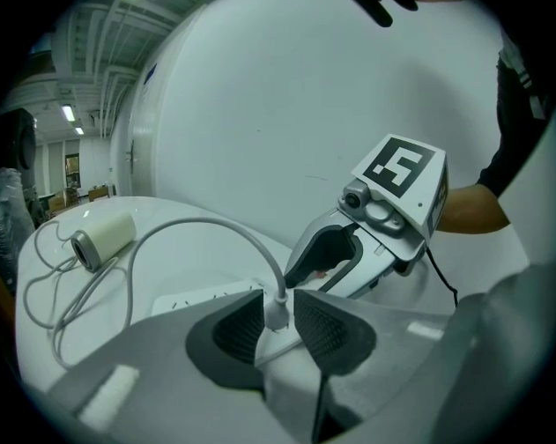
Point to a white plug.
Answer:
[277,312]

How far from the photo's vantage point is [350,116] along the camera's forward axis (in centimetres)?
20.2

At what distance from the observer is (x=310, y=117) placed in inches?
9.16

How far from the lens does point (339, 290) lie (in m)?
0.10

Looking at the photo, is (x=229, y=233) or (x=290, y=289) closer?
(x=290, y=289)

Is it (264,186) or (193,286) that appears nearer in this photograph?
(193,286)

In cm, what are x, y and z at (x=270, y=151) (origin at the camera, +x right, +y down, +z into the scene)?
(-1.6, -16.4, 28.7)

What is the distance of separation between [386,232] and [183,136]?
648mm

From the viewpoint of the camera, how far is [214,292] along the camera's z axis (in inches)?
5.06

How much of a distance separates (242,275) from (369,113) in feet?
1.23

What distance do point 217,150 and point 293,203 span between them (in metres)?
0.28

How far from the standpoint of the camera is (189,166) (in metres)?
0.42

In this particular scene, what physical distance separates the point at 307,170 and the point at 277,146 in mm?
91

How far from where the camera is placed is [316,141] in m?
0.24

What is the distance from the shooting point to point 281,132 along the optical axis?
26.6 cm

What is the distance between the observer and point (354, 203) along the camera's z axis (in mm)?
125

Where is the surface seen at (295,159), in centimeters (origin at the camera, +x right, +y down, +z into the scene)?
(3.8, -13.4, 27.1)

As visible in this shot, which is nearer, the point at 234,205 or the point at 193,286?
the point at 193,286
